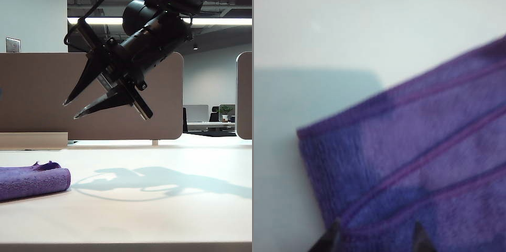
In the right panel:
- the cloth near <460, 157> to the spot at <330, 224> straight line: 3.0 in
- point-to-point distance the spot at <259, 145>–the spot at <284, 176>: 0.8 in
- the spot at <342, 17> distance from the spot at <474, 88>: 3.4 in
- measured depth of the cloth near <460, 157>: 6.0 in
